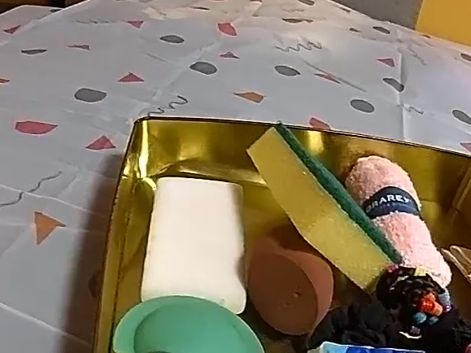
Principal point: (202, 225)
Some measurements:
With axes x right, y down, z forward, give the vector in centimetres that goes from the camera to the yellow-green sponge.
(6.0, -2.7, 25.1)
